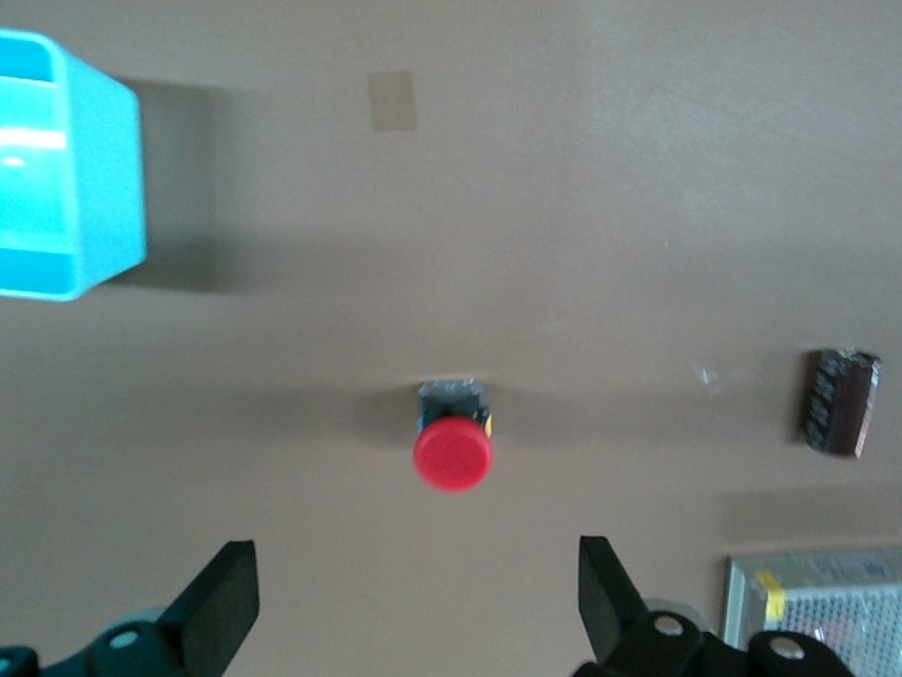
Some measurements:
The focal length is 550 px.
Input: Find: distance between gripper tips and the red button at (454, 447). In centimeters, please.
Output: 10.2
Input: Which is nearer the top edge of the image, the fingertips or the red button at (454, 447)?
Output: the red button at (454, 447)
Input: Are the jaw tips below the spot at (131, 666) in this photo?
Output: no
